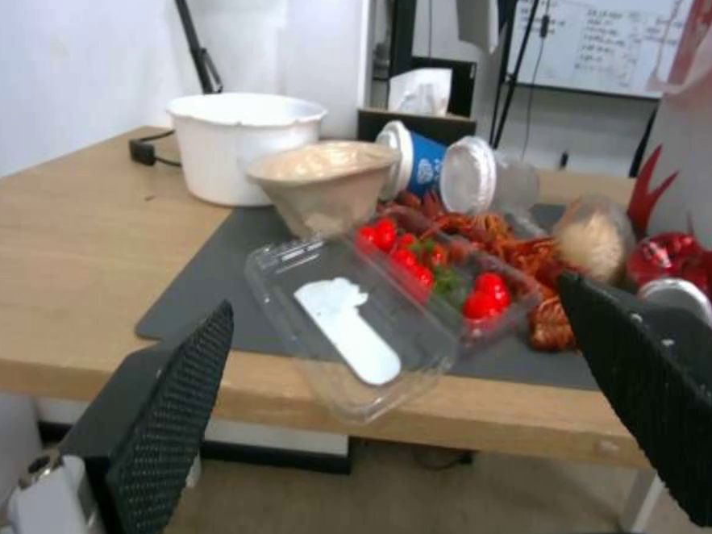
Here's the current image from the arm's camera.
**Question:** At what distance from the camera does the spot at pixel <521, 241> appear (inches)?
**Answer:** 16.7

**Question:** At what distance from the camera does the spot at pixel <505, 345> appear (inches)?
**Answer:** 12.7

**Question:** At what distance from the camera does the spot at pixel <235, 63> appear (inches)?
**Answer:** 32.1

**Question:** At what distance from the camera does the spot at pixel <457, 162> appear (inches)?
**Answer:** 20.3

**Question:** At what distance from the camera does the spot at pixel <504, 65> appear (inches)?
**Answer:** 89.3

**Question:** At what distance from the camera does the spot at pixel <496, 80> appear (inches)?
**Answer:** 103.1

